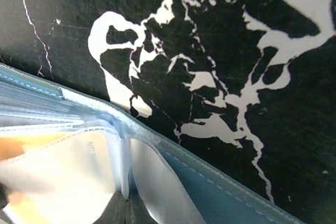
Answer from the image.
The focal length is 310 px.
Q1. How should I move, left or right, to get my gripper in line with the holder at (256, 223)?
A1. right

